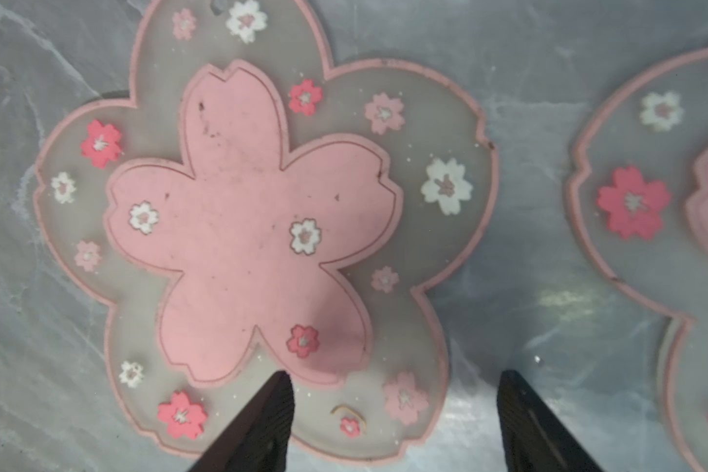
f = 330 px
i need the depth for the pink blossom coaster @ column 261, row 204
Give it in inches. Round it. 4 in
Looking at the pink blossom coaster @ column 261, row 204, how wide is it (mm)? 146 mm
